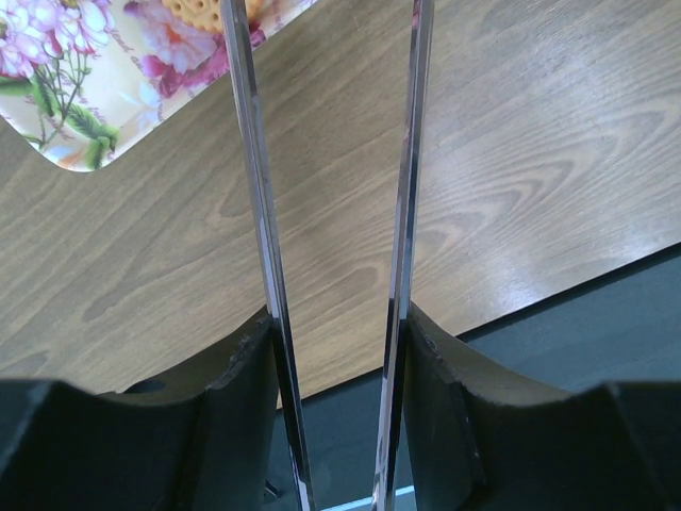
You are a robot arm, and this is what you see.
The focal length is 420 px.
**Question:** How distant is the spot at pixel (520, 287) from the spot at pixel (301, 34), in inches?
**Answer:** Somewhere around 6.8 in.

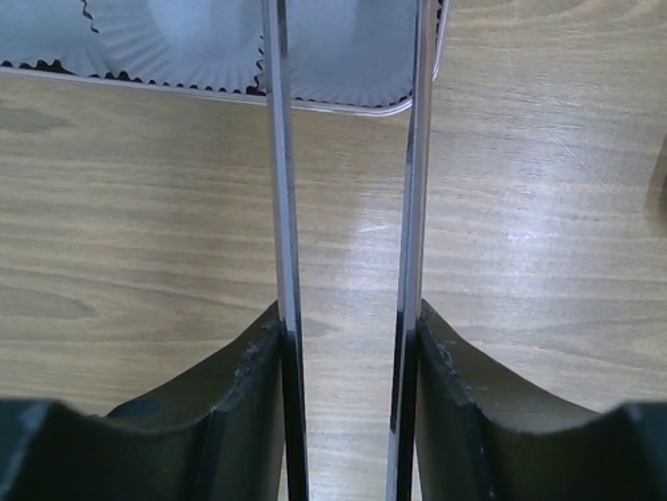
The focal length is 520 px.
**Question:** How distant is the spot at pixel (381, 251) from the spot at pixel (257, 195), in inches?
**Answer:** Somewhere around 2.5 in.

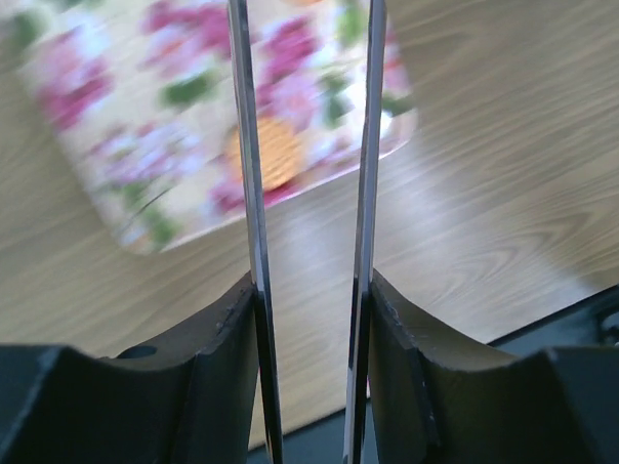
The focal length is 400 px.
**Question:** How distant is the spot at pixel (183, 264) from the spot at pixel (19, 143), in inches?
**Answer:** Somewhere around 5.2 in.

